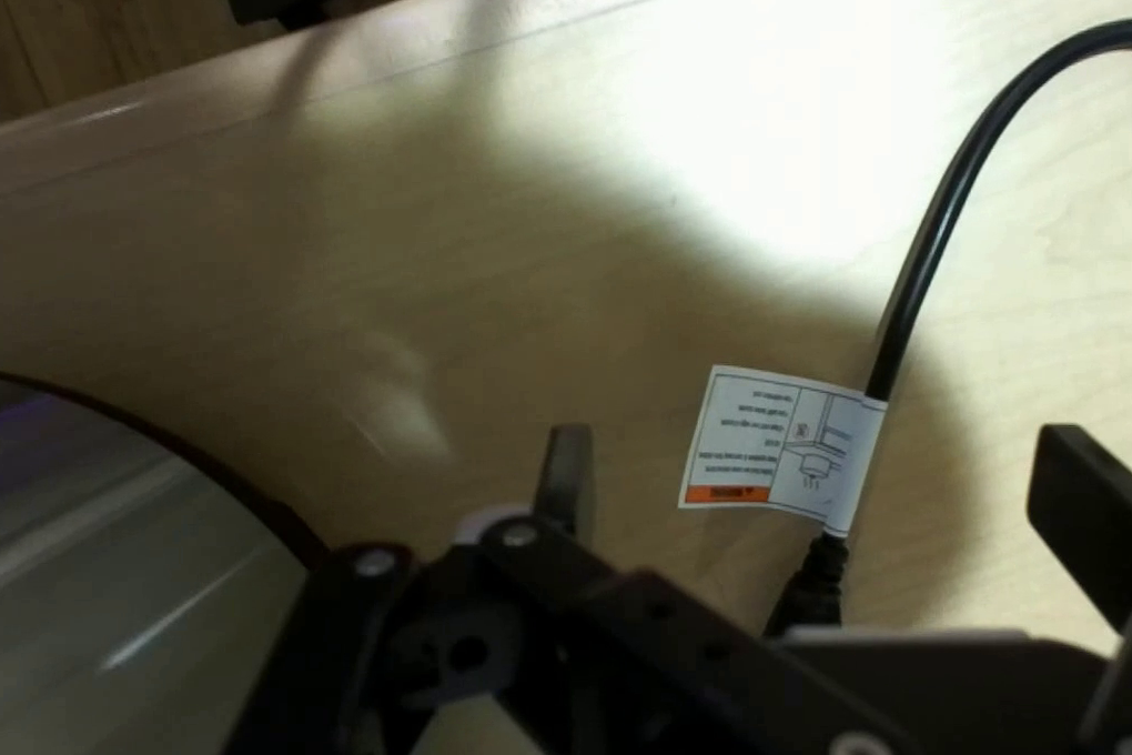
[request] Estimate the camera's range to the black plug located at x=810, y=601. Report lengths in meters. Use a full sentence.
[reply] The black plug located at x=810, y=601 lies at roughly 0.260 m from the camera.
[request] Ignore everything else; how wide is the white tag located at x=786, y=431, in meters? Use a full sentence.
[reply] Edge to edge, the white tag located at x=786, y=431 spans 0.057 m.
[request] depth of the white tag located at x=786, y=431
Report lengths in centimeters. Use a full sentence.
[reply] The white tag located at x=786, y=431 has a depth from the camera of 26.7 cm.
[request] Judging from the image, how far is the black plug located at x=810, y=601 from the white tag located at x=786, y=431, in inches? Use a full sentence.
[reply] The straight-line distance between the black plug located at x=810, y=601 and the white tag located at x=786, y=431 is 2.2 in.
